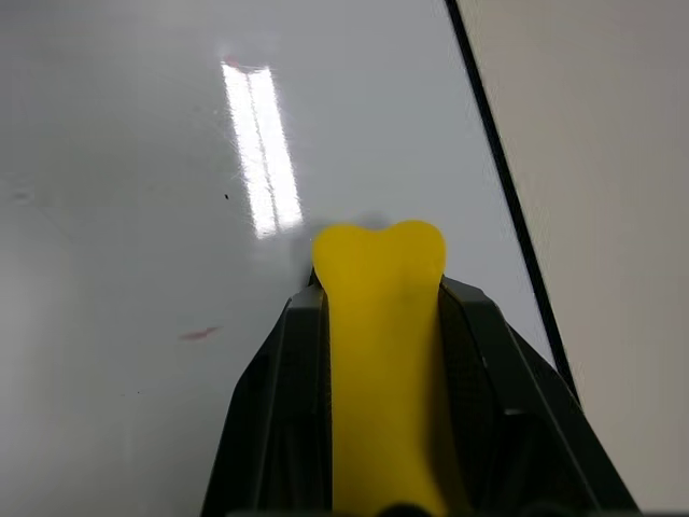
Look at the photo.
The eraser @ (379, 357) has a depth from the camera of 3 inches.
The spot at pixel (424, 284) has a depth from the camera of 4 inches.
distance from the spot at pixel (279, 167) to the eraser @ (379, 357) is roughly 2 inches
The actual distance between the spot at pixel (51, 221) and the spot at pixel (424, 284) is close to 3 inches.
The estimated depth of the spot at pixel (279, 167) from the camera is 4 inches.
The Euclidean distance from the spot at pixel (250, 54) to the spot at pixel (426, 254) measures 3 inches.
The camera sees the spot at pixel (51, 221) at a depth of 4 inches.
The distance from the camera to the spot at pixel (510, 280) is 4 inches.
